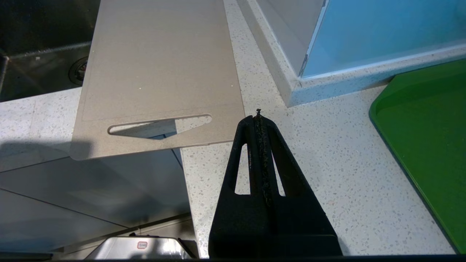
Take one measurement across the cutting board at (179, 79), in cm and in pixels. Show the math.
Real span ≈ 25.8 cm
Edge pixels: (84, 79), (237, 79)
Apparent span = 237 − 84 = 153 px
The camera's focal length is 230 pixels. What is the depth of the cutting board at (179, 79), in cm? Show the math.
Distance = focal length × real span / apparent span = 230 × 25.8 / 153 = 38.8 cm
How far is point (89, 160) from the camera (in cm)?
33.9
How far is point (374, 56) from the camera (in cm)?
32.7
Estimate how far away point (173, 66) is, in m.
0.406
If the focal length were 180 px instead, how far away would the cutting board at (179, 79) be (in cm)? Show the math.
Distance = focal length × real span / apparent span = 180 × 25.8 / 153 = 30.4 cm
